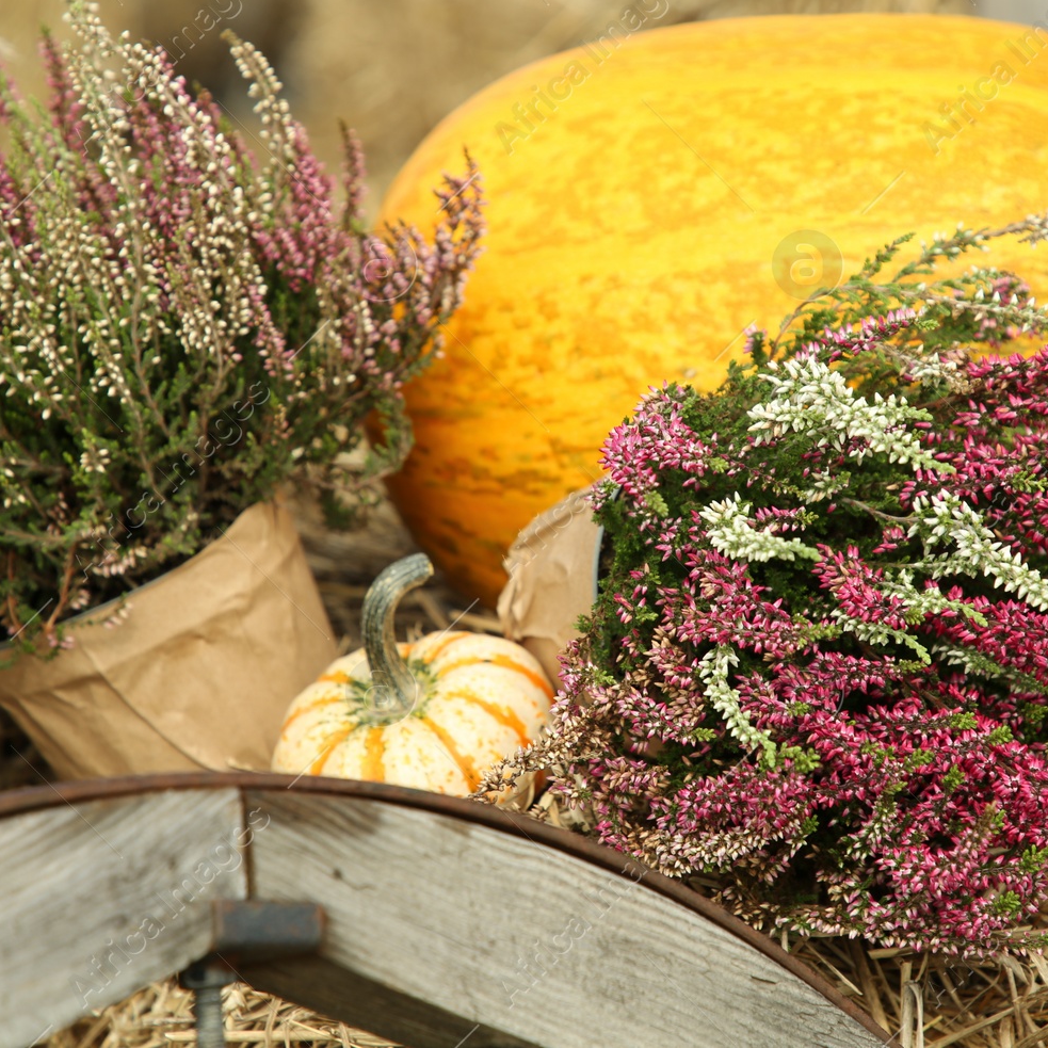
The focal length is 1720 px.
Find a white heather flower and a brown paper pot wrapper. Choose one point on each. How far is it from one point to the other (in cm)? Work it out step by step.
White heather flower: at (838, 414), depth ≈ 49.5 cm
Brown paper pot wrapper: at (177, 663), depth ≈ 60.9 cm
Gap across the image ≈ 23.3 cm
Depth gap = 60.9 - 49.5 = 11.4 cm
Total distance = sqrt(gap across the image^2 + depth gap^2) = sqrt(23.3^2 + 11.4^2) = 25.9 cm
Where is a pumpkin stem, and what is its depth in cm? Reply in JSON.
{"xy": [382, 638], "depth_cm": 57.9}
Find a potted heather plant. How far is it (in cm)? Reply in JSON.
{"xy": [105, 376], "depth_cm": 56.1}
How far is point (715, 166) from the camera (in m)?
0.66
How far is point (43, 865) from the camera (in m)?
0.38
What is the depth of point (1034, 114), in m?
0.66
